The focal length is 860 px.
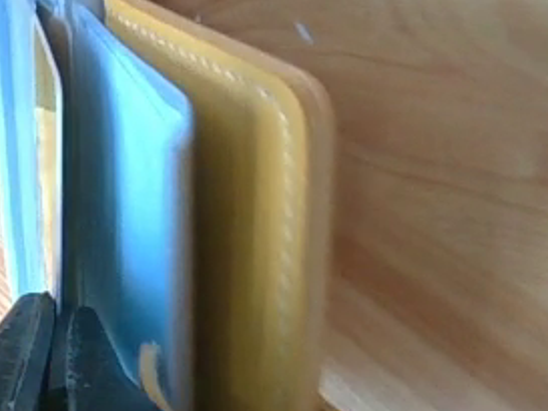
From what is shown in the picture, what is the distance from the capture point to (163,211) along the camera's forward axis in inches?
4.23

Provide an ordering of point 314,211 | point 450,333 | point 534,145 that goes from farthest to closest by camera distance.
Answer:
1. point 450,333
2. point 534,145
3. point 314,211

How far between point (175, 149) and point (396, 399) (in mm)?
72

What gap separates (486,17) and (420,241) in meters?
0.036

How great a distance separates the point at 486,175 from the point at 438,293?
2.2cm

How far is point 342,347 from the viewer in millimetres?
159

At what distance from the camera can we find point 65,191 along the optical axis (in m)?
0.141

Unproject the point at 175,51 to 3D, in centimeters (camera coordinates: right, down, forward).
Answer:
(-1.3, -2.1, 11.5)

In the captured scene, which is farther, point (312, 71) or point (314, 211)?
point (312, 71)

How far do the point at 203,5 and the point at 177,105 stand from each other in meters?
0.054

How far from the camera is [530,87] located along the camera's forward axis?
0.381 feet

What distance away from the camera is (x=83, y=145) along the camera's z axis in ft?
0.439

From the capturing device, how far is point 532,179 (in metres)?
0.120

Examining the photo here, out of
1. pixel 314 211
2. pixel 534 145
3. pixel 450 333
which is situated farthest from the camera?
pixel 450 333

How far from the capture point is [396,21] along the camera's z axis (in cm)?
12.6

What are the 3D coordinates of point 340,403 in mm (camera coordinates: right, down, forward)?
(11, 37, 164)

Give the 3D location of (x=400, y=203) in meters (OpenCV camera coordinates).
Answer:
(0.018, 0.000, 0.138)

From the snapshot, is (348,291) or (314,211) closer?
(314,211)

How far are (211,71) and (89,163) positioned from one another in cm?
3.4

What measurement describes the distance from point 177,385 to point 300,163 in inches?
1.43

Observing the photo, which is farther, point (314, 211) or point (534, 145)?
point (534, 145)

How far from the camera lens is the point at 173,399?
11.2 centimetres

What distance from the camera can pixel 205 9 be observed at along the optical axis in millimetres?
152
